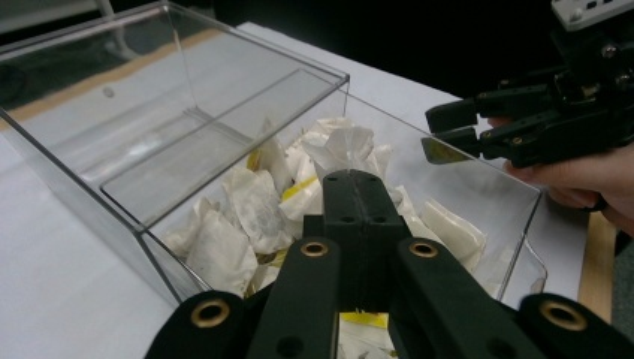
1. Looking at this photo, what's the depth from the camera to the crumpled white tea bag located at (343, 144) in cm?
16.4
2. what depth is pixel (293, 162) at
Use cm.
20.7
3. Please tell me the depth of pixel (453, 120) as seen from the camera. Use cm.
28.7
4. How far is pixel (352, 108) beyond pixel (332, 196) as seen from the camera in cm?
11.9
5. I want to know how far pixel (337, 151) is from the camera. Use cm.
16.4
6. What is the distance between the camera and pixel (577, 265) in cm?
25.2
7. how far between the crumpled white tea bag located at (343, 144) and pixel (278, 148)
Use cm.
4.9
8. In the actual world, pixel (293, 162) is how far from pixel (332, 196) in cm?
11.2
